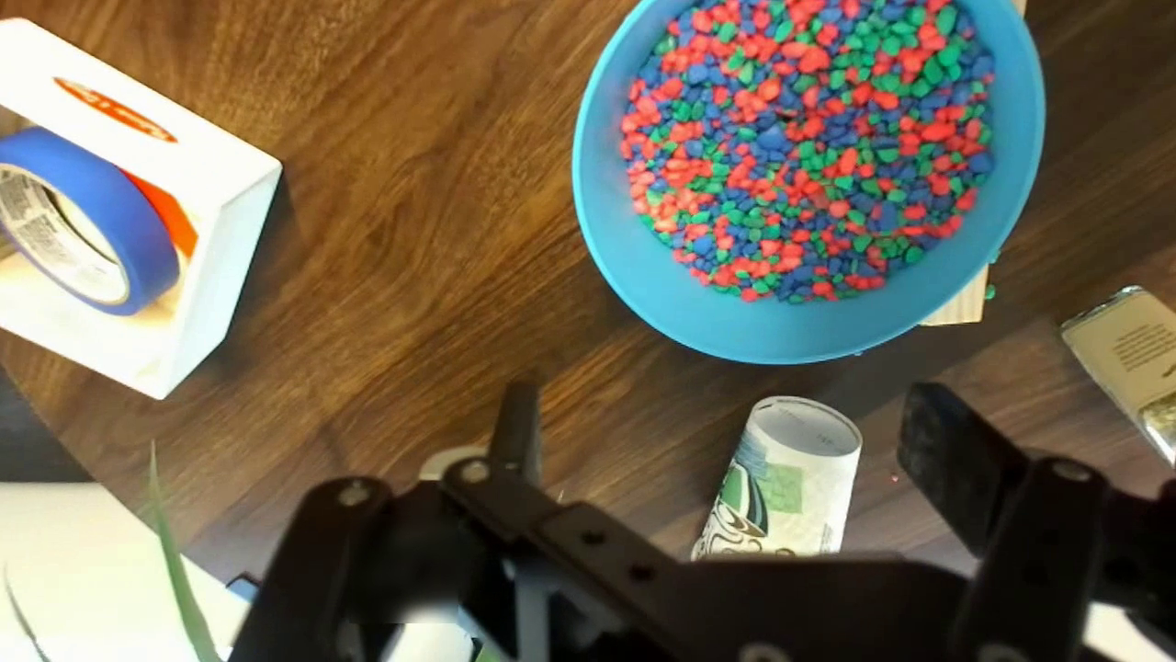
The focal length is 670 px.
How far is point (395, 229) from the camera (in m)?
0.367
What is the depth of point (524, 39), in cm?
30.8
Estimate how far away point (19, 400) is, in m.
1.134
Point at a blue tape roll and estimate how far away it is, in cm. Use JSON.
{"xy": [84, 260], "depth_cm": 37.6}
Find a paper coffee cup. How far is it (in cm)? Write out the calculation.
Location: (782, 504)
Opposite edges: (726, 474), (850, 499)
Size in pixels = sqrt((850 - 726)^2 + (499 - 474)^2) = 126 px
Physical size: about 6.7 cm
Distance = focal length * physical size / size in pixels = 670 * 6.7 / 126 = 35.6 cm
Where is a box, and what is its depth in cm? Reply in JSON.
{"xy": [75, 97], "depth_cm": 30.3}
